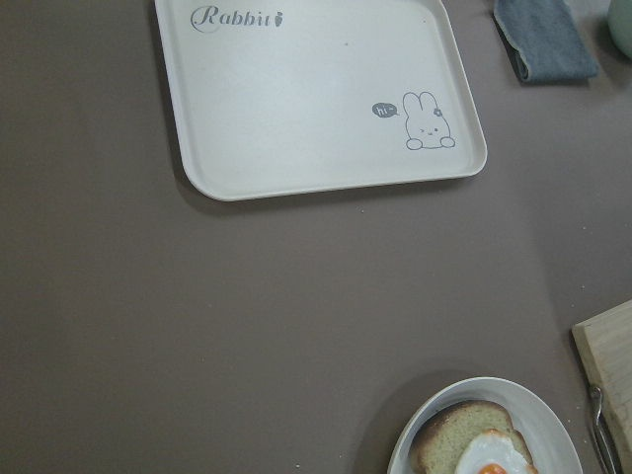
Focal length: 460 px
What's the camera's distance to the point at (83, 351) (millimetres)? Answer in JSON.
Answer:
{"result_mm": 312}
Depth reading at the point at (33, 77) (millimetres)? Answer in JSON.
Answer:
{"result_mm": 343}
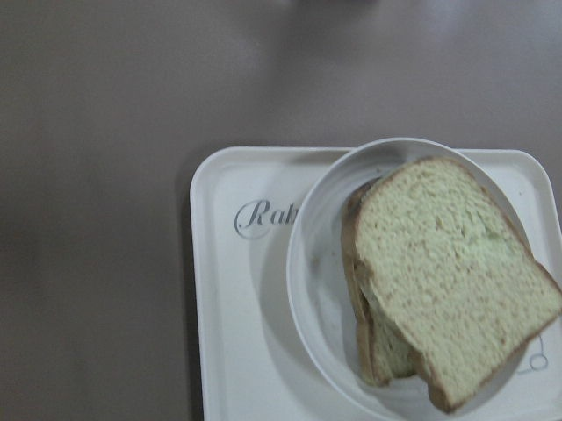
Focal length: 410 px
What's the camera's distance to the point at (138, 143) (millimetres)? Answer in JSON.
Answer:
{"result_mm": 271}
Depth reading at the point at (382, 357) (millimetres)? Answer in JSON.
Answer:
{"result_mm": 269}
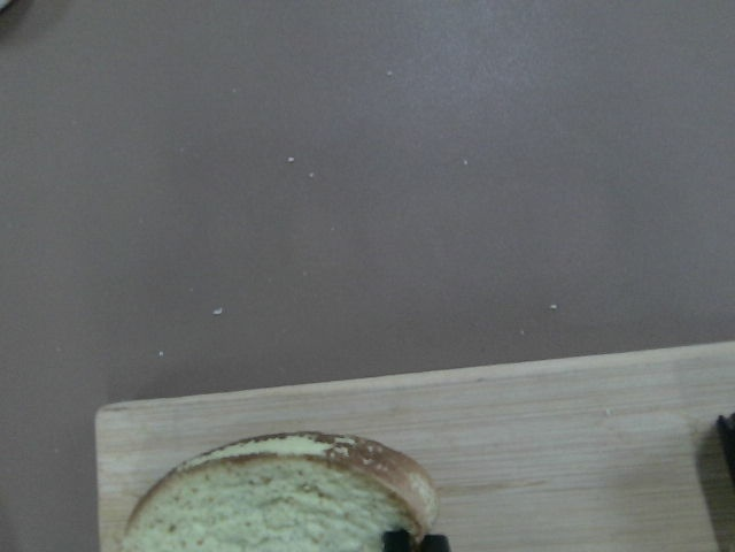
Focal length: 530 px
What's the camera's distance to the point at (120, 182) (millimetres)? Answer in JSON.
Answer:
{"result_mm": 234}
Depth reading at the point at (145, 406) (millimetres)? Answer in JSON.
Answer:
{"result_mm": 200}
